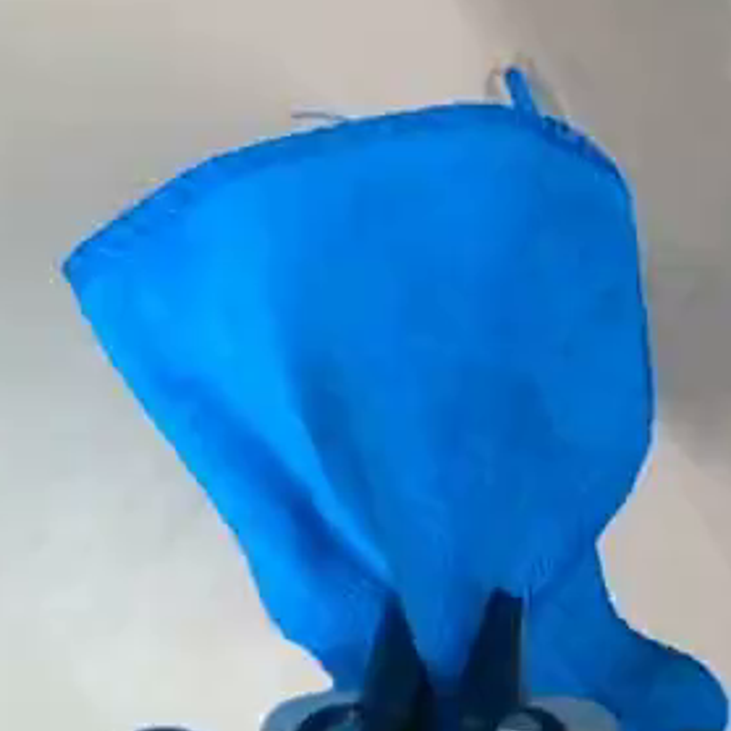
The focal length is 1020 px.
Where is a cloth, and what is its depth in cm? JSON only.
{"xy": [373, 320], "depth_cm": 15.6}
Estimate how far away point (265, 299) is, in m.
0.155
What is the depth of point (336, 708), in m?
0.113
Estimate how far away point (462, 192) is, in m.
0.162
